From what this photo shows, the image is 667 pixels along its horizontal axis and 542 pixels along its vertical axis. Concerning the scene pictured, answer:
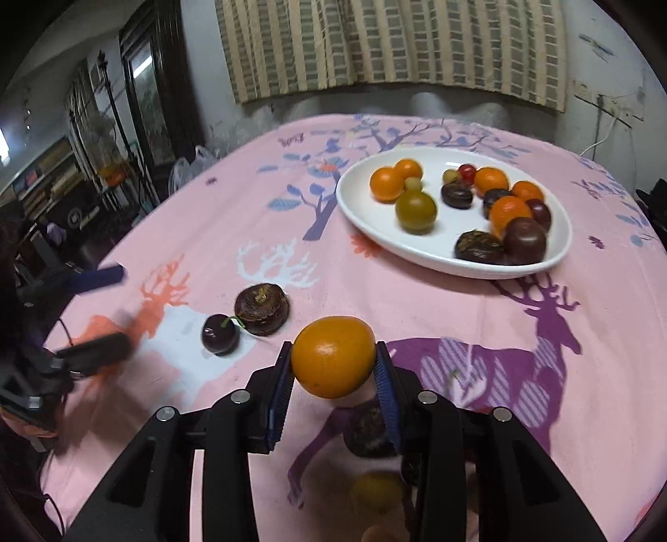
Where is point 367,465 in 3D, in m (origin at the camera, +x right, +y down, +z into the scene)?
(0.017, 0.098, 0.113)

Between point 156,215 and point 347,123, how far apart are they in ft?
1.485

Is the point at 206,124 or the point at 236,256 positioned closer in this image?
the point at 236,256

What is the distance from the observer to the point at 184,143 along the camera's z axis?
116.5cm

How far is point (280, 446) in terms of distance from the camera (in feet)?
0.413

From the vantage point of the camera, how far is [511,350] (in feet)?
0.454

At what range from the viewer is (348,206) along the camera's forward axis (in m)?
0.233

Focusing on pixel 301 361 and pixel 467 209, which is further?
pixel 467 209

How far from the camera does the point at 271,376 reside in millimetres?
92

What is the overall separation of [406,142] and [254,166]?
10.75 inches

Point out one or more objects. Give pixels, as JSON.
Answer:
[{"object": "white plate", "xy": [559, 250]}]

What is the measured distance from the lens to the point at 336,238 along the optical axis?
9.36 inches

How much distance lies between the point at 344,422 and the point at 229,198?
1.104 feet

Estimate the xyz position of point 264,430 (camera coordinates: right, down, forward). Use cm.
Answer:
(-2.1, 4.4, 6.6)

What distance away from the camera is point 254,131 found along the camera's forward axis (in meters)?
1.048

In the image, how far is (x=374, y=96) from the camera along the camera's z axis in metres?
0.830

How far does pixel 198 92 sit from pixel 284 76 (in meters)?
0.670

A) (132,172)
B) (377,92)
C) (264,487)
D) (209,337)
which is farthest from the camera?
(132,172)
